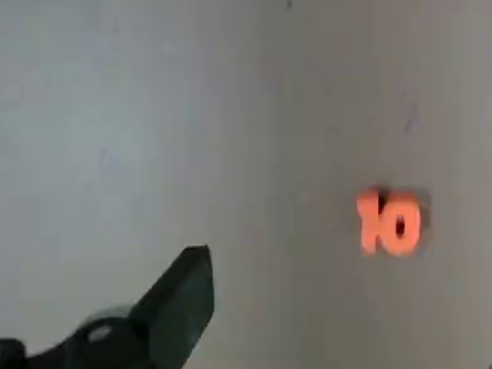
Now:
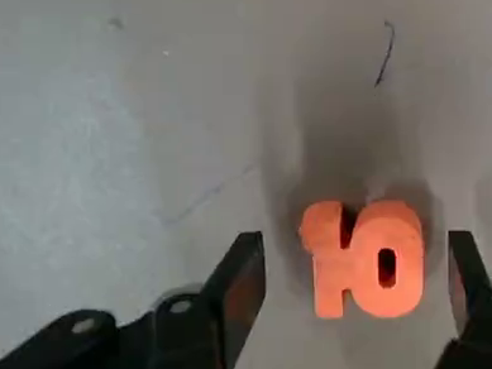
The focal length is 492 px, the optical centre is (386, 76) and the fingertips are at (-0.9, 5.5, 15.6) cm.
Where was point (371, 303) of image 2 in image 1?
[390, 244]
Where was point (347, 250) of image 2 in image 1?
[381, 218]
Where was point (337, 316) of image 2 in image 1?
[372, 248]
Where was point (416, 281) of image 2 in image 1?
[415, 235]
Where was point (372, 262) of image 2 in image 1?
[393, 224]
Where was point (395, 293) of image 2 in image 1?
[403, 240]
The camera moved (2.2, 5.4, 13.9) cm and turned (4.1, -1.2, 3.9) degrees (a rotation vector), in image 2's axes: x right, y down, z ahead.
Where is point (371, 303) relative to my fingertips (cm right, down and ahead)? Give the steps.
Same point in image 1: (390, 244)
Lens distortion: small
Corrected for the turn = (390, 244) rotated by (-4.1, 1.2, -3.9) degrees = (414, 283)
Parallax in x = 414 − 371 = 43 px
Pixels from centre = 414 − 386 = 28 px
Depth = (focal length × move right − pixels from centre × move ahead) ÷ parallax = (492 × 2.2 − 28 × 13.9) ÷ 43 = (1082.4 − 389.2) ÷ 43 = 693.2 ÷ 43 = 16.1 cm
Right of the camera = (x − centre x) × depth ÷ focal length = (371 − 386) × 16.1 ÷ 492 = -0.5 cm
Down from the camera = (y − centre y) × depth ÷ focal length = (303 − 76) × 16.1 ÷ 492 = 7.4 cm
From the fingertips = (right, down, depth) − fingertips = (-0.5, 7.4, 16.1) − (-0.9, 5.5, 15.6) = (0.4, 1.9, 0.5) cm
Would the fingertips close on that exact spot? no
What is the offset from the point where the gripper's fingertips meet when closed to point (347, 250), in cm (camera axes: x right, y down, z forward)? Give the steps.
Same point in image 1: (381, 218)
Lens distortion: small
Corrected for the turn = (381, 218) rotated by (-4.1, 1.2, -3.9) degrees = (402, 257)
Parallax in x = 402 − 347 = 55 px
Pixels from centre = 402 − 386 = 16 px
Depth = (focal length × move right − pixels from centre × move ahead) ÷ parallax = (492 × 2.2 − 16 × 13.9) ÷ 55 = (1082.4 − 222.4) ÷ 55 = 860 ÷ 55 = 15.6 cm
Right of the camera = (x − centre x) × depth ÷ focal length = (347 − 386) × 15.6 ÷ 492 = -1.2 cm
Down from the camera = (y − centre y) × depth ÷ focal length = (250 − 76) × 15.6 ÷ 492 = 5.5 cm
From the fingertips = (right, down, depth) − fingertips = (-1.2, 5.5, 15.6) − (-0.9, 5.5, 15.6) = (-0.3, 0.0, 0.0) cm
Would the fingertips close on that exact spot? yes
